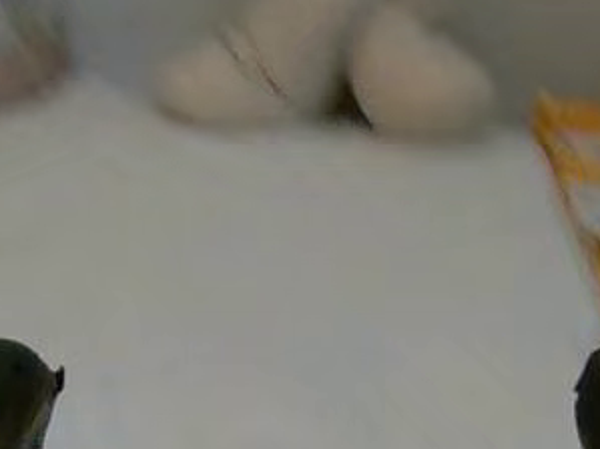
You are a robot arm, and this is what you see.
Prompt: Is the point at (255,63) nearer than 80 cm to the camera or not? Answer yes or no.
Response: no

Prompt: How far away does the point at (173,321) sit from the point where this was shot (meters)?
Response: about 0.593 m

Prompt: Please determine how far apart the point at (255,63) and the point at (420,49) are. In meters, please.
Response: about 0.217 m

